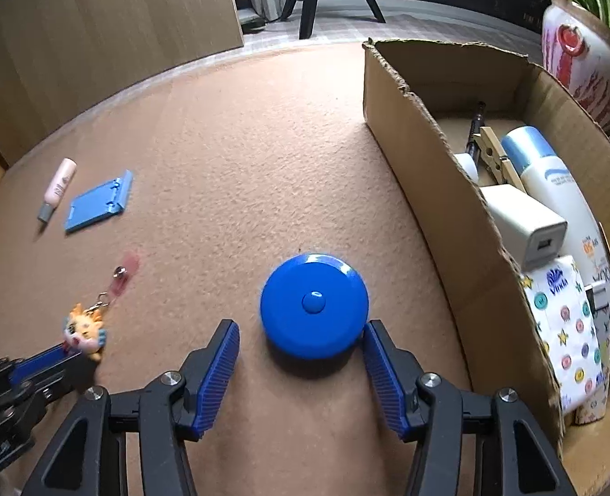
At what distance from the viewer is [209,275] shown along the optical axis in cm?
14.7

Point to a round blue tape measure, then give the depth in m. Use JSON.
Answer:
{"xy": [314, 304], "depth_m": 0.120}

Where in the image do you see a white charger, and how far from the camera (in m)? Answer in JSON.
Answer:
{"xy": [526, 222], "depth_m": 0.090}

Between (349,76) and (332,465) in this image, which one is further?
(349,76)

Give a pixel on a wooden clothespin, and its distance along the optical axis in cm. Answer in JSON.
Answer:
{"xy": [497, 155], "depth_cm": 13.4}

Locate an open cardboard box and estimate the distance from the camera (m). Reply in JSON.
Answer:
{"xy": [415, 155], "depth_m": 0.121}

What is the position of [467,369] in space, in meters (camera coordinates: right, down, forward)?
(0.081, 0.060, 0.110)

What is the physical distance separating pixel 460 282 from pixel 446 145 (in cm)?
5.8

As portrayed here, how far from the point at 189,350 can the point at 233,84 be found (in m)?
0.240

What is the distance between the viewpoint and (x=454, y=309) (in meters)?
0.119

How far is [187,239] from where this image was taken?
0.158m

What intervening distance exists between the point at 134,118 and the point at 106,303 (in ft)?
0.686

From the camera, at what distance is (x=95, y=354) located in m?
0.126

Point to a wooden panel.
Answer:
[111,21]

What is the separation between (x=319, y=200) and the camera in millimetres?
161

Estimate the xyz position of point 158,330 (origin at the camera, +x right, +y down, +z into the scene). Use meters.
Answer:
(-0.083, 0.046, 0.135)

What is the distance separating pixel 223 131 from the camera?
200 mm

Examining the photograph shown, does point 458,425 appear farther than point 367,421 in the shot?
No

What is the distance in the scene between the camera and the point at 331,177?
167mm

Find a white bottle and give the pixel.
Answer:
(553, 186)

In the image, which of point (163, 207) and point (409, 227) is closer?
point (409, 227)

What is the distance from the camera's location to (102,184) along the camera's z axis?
0.189 meters
